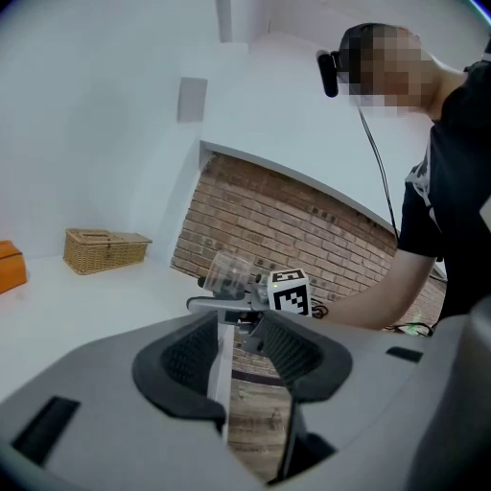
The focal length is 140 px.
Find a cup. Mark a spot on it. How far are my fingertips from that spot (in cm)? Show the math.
Where the fingertips would meet: pixel (253, 310), depth: about 11.0 cm
Cup: pixel (226, 275), depth: about 21.6 cm
Ahead = object depth - fingertip depth = 21.6 - 11.0 = 10.6 cm
Right of the fingertips: about -3.3 cm
Down from the fingertips: about -0.6 cm
Distance = sqrt(ahead^2 + right^2 + down^2) = sqrt(10.6^2 + (-3.3)^2 + (-0.6)^2) = 11.1 cm
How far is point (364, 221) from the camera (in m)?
0.803
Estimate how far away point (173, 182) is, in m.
0.601
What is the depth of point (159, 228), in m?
0.621
